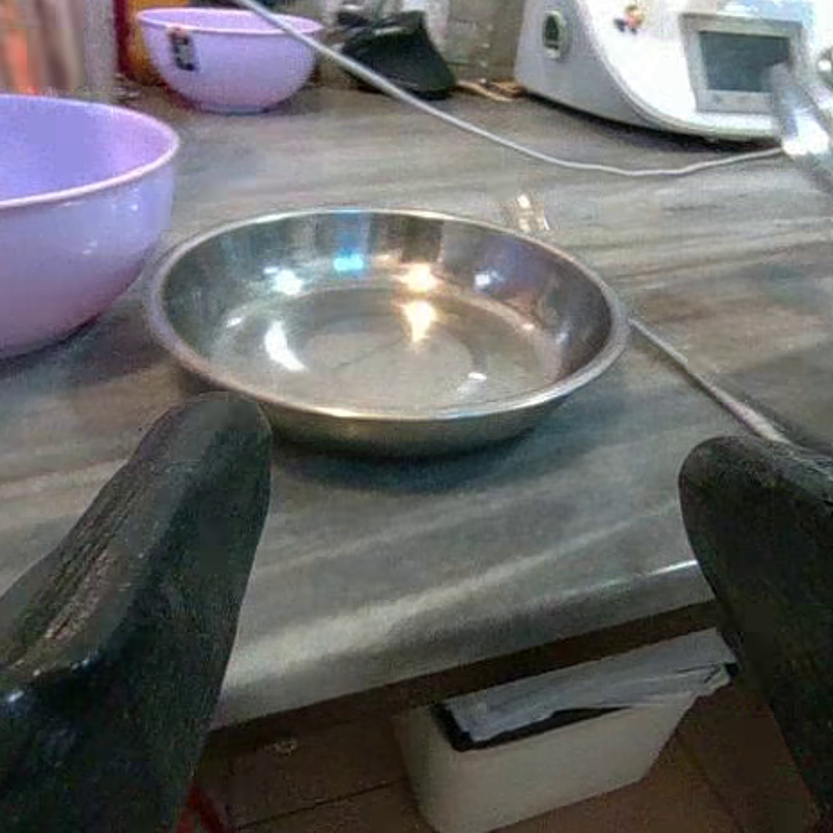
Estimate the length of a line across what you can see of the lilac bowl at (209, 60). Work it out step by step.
Physical size: about 12.2 cm
Edge pixels: (151, 60), (315, 60)
Size in the image = 315 - 151 = 164 px
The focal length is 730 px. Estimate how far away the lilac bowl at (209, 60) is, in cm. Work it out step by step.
Distance = focal length * physical size / size in the image = 730 * 12.2 / 164 = 54.3 cm
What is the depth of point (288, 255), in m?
0.280
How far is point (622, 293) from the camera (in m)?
0.328
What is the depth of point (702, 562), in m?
0.100
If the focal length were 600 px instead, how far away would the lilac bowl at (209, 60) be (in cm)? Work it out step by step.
Distance = focal length * physical size / size in the image = 600 * 12.2 / 164 = 44.6 cm
